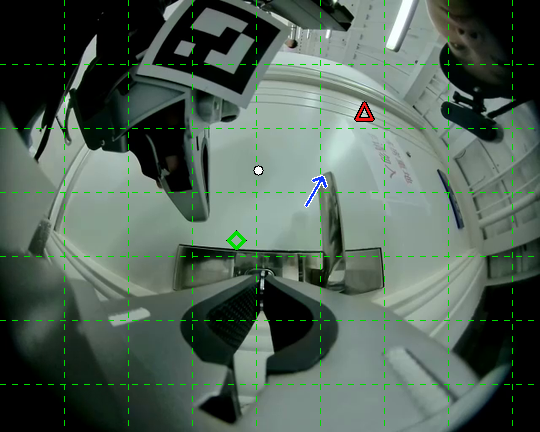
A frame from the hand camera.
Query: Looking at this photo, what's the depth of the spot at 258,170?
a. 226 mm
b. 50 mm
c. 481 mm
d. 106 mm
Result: a. 226 mm
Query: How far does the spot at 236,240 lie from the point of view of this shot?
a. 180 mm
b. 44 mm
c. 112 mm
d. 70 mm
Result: a. 180 mm
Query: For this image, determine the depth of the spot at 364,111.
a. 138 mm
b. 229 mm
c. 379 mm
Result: c. 379 mm
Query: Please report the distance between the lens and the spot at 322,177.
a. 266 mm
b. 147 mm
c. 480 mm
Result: b. 147 mm
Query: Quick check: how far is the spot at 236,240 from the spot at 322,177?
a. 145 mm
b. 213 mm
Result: a. 145 mm
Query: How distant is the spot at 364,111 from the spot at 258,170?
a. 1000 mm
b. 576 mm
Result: b. 576 mm
